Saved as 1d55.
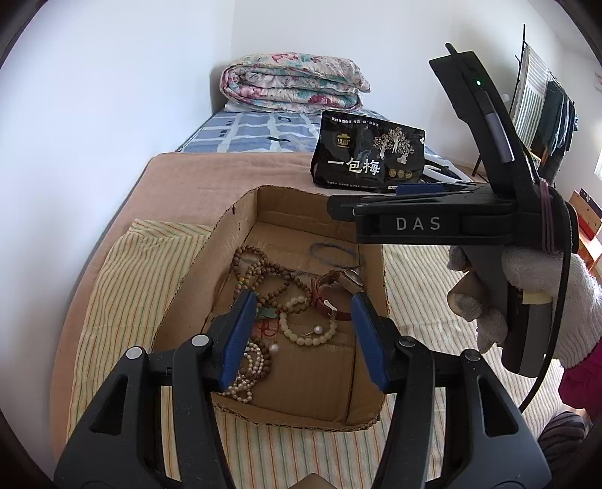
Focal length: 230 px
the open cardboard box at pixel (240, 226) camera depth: 29 centimeters
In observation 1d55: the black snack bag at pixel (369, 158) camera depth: 43 centimeters
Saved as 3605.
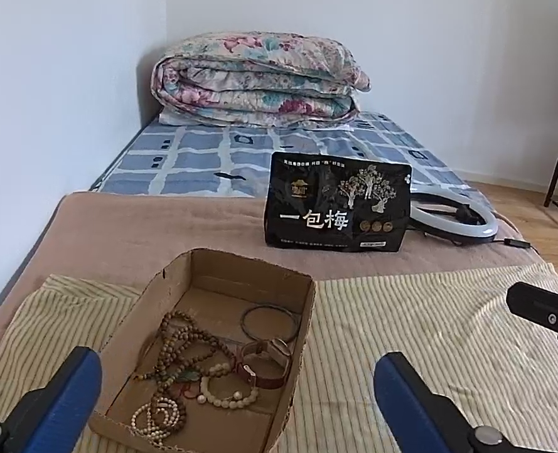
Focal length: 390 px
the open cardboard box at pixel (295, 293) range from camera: 47 centimeters
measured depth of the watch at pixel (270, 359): 41 centimeters
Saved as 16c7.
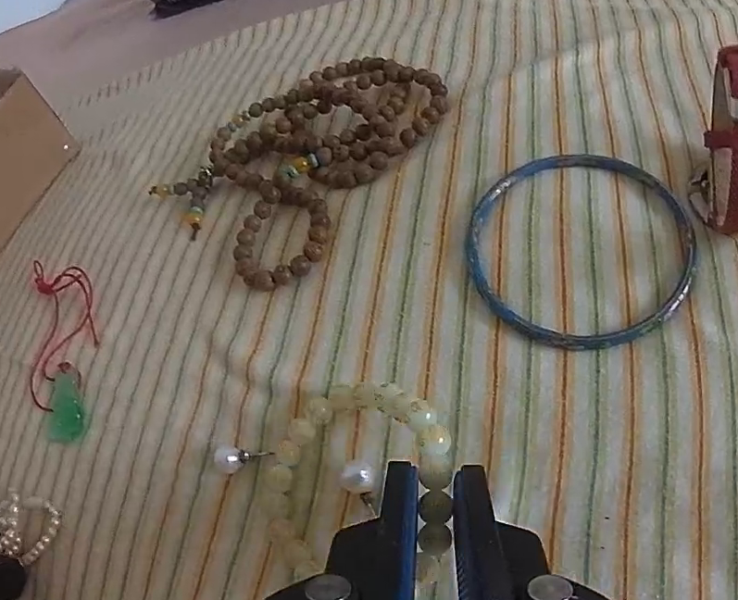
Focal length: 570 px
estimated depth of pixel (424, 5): 27 centimeters
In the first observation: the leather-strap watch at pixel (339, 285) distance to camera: 26 centimeters
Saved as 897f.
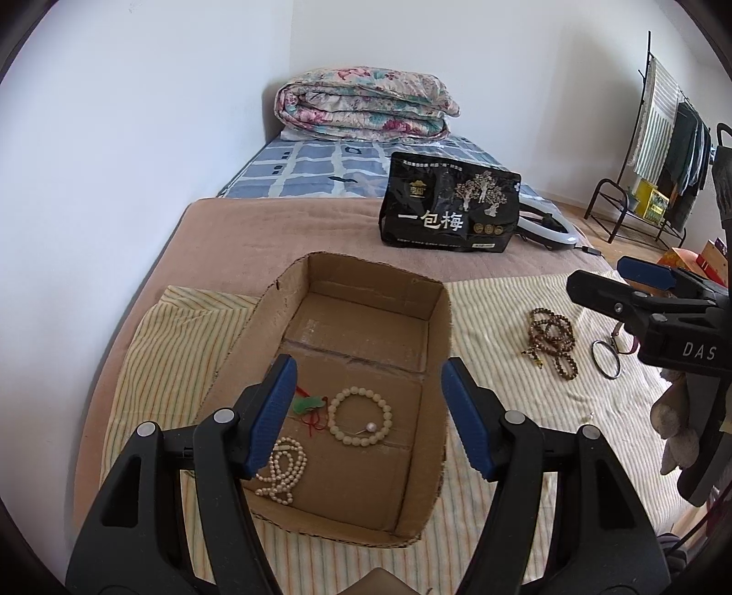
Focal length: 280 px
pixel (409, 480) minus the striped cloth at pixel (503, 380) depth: -9 centimeters
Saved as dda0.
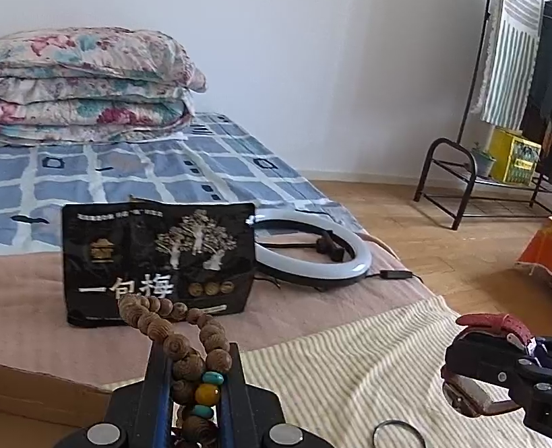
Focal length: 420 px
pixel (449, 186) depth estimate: 245 centimeters
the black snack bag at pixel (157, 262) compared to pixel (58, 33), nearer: the black snack bag at pixel (157, 262)
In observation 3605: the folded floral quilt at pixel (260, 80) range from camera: 124 centimeters
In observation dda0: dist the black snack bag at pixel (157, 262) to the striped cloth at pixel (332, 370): 25 centimeters
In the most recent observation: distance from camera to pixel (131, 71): 102 centimeters
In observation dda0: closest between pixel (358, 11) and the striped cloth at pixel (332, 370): the striped cloth at pixel (332, 370)
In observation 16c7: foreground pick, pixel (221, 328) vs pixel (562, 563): pixel (562, 563)
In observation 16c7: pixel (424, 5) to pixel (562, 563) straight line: 26 centimeters
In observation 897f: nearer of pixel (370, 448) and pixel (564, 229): pixel (370, 448)
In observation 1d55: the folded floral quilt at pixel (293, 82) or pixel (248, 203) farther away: the folded floral quilt at pixel (293, 82)
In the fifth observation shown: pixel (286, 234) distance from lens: 77 centimeters
